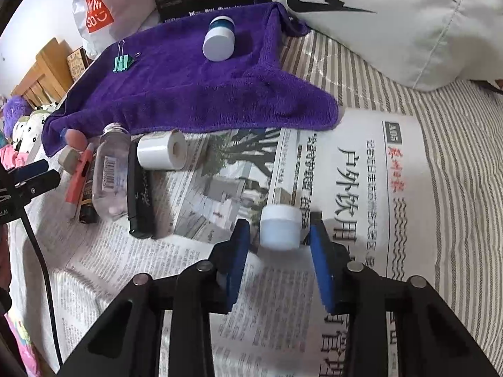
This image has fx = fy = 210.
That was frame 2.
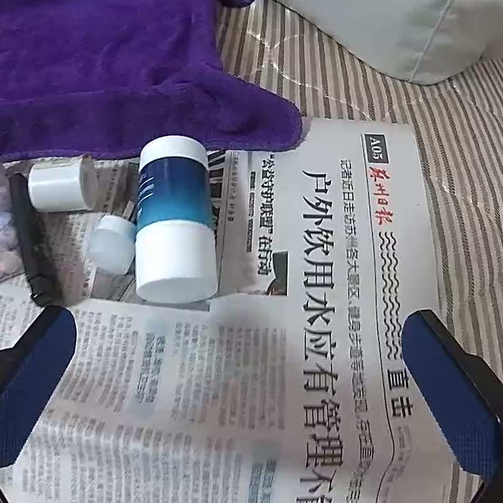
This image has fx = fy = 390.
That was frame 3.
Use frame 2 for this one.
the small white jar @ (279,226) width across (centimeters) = 2
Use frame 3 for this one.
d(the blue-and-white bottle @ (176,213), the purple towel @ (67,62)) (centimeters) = 19
